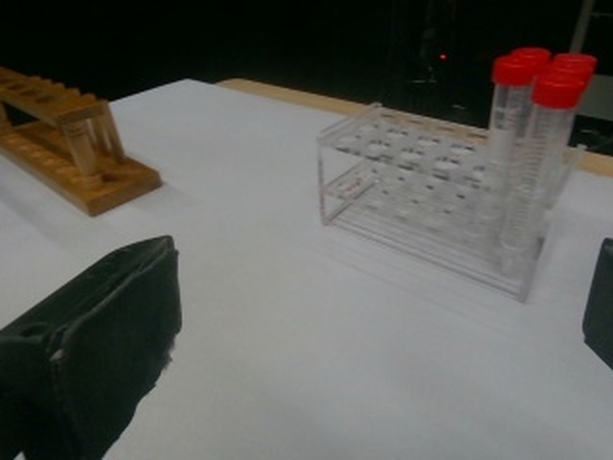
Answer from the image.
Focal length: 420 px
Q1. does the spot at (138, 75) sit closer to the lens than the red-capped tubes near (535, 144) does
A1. No

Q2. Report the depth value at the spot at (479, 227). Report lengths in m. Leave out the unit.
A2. 0.257

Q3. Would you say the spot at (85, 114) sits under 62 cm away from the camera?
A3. Yes

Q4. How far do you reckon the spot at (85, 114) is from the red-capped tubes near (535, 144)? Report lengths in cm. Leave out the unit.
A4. 30.9

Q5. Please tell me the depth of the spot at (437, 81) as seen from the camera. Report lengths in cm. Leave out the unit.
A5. 190.5

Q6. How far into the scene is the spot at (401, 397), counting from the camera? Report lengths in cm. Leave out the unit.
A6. 19.9

